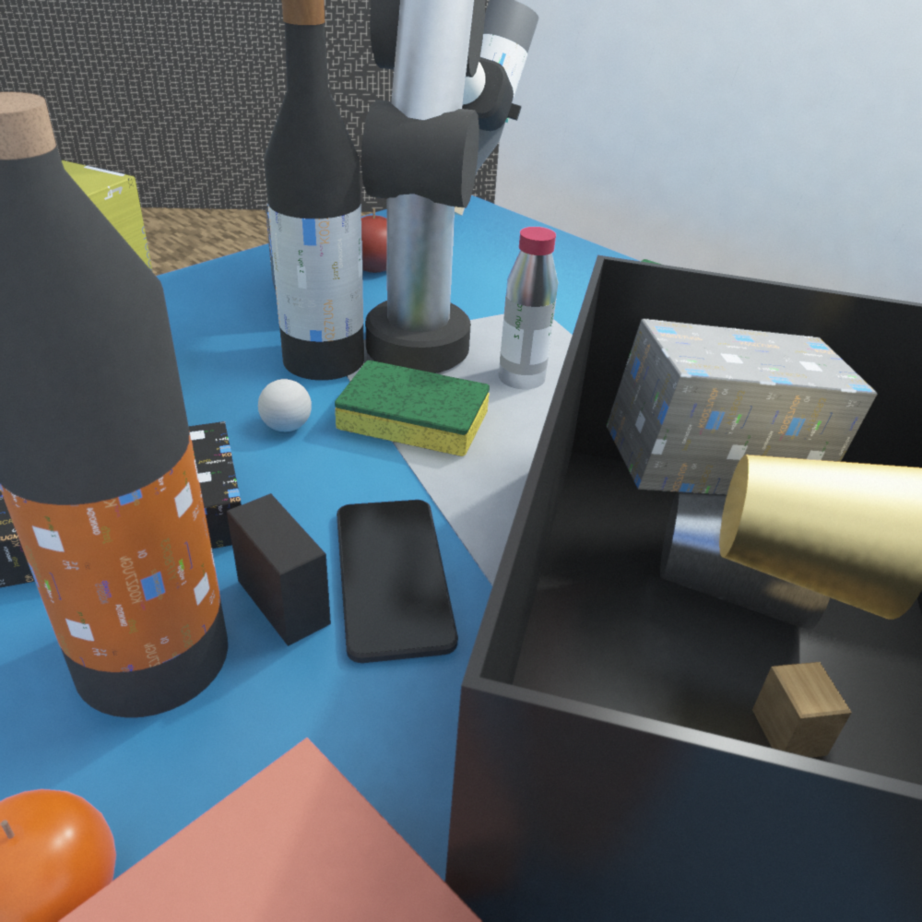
Q1. is the point at x=732, y=424 nearer to camera compared to the point at x=646, y=522
Yes or no?
A1. yes

Q2. Where along the depth axis is the box at x=729, y=404, counting from the camera, in mm? Number only.
A2. 456

Q3. Is it the case that the phone at x=393, y=583 is closer to the camera than the cup at x=829, y=528? Yes or no?
A3. no

Q4. Work out whether the block at x=801, y=710 or the point at x=277, y=875 is the more distant one.
A4. block at x=801, y=710

Q5. Depth-wise, which is further back, the point at x=671, y=372 or the point at x=892, y=363?
A5. point at x=892, y=363

